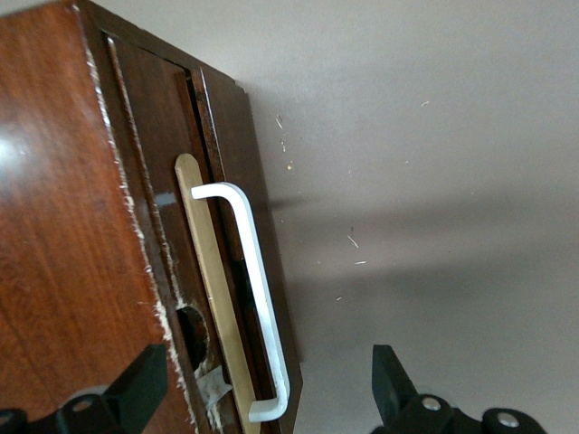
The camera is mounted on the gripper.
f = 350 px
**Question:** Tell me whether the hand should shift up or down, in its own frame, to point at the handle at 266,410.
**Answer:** Down

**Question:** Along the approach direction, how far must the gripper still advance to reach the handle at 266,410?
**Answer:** 64 millimeters

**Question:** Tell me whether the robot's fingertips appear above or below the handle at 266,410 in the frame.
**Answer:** Above

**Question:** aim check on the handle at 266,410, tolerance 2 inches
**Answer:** No

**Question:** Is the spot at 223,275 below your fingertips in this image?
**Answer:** No

